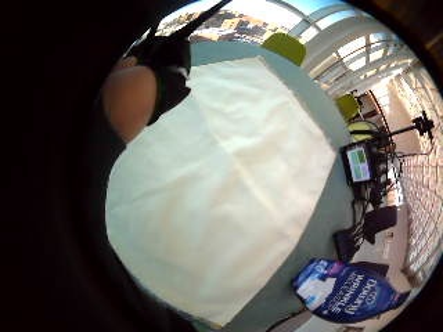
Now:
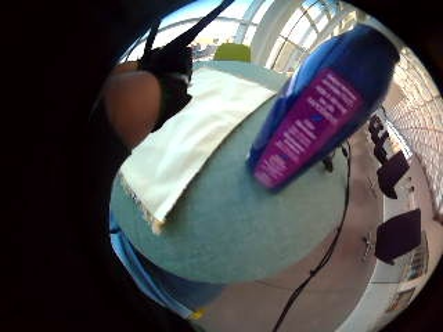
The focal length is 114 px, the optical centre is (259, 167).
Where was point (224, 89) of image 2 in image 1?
[278, 141]
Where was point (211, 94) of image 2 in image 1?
[257, 156]
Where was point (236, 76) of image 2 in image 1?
[292, 105]
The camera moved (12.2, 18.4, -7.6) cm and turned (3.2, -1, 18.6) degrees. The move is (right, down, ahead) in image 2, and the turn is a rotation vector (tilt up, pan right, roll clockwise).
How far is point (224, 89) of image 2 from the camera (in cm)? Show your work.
In image 1: (278, 141)
Lens distortion: too large to triangulate
Depth ≈ 26.7 cm
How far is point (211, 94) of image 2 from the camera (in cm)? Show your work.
In image 1: (257, 156)
Lens distortion: too large to triangulate
Depth ≈ 23.8 cm
